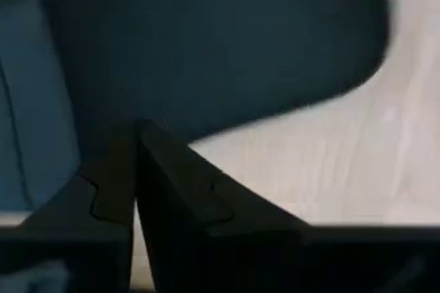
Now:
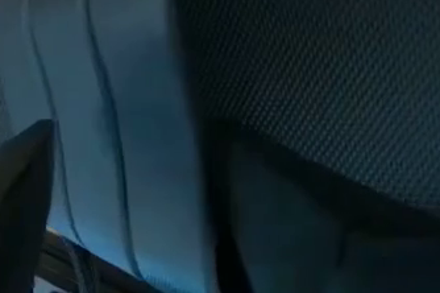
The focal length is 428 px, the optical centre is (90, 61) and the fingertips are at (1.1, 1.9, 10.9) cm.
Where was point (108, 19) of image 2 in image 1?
[4, 31]
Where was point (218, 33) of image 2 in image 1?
[68, 34]
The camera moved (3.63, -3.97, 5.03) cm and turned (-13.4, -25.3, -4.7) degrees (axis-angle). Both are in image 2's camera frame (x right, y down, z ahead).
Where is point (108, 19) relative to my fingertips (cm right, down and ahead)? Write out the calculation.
In image 1: (4, 31)
Lens distortion: small
Corrected for the turn = (4, 31) rotated by (13.4, 25.3, 4.7) degrees = (205, -75)
Parallax in x = 205 − 108 = 97 px
Pixels from centre = 205 − 90 = 115 px
Depth = (focal length × move right − pixels from centre × move ahead) ÷ parallax = (428 × 3.63 − 115 × 5.03) ÷ 97 = (1553.64 − 578.45) ÷ 97 = 975.19 ÷ 97 = 10.1 cm
Right of the camera = (x − centre x) × depth ÷ focal length = (108 − 90) × 10.1 ÷ 428 = 0.4 cm
Down from the camera = (y − centre y) × depth ÷ focal length = (19 − 61) × 10.1 ÷ 428 = -1.0 cm
From the fingertips = (right, down, depth) − fingertips = (0.4, -1.0, 10.1) − (1.1, 1.9, 10.9) = (-0.7, -2.9, -0.8) cm
Between the fingers? no
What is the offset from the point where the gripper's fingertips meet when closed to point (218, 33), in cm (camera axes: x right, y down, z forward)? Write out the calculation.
In image 1: (68, 34)
Lens distortion: small
Corrected for the turn = (68, 34) rotated by (13.4, 25.3, 4.7) degrees = (278, -72)
Parallax in y = -72 − 33 = -105 px
Pixels from centre = -72 − 61 = -133 px
Depth = (focal length × move down − pixels from centre × move ahead) ÷ parallax = (428 × (-3.97) − (-133) × 5.03) ÷ (-105) = (-1699.16 − (-668.99)) ÷ (-105) = -1030.17 ÷ (-105) = 9.8 cm
Right of the camera = (x − centre x) × depth ÷ focal length = (218 − 90) × 9.8 ÷ 428 = 2.9 cm
Down from the camera = (y − centre y) × depth ÷ focal length = (33 − 61) × 9.8 ÷ 428 = -0.6 cm
From the fingertips = (right, down, depth) − fingertips = (2.9, -0.6, 9.8) − (1.1, 1.9, 10.9) = (1.8, -2.5, -1.1) cm
Between the fingers? no
